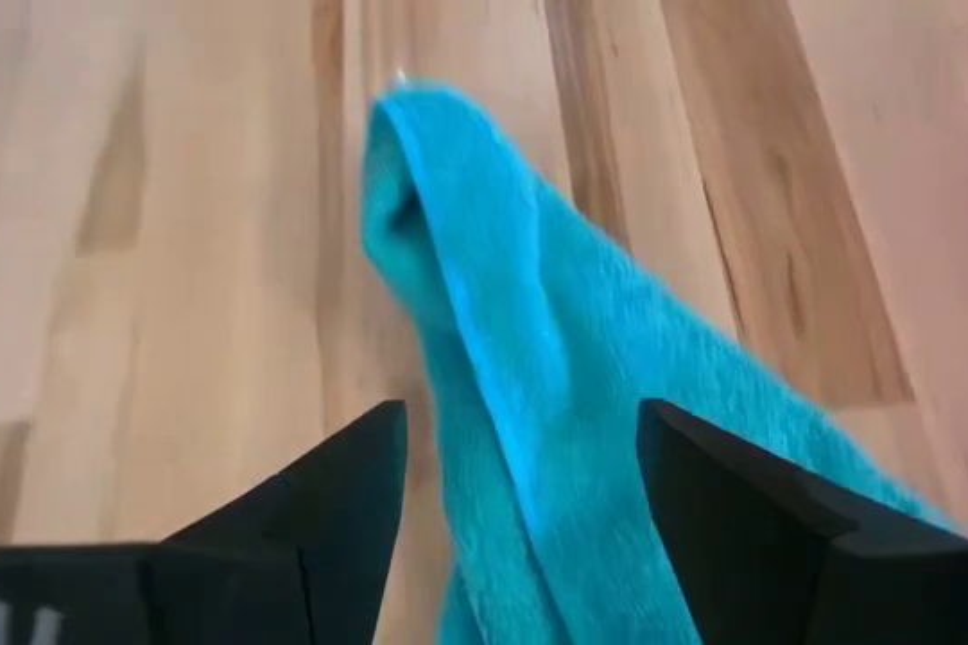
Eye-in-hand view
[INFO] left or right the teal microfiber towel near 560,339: right
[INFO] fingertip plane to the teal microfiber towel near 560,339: 72mm
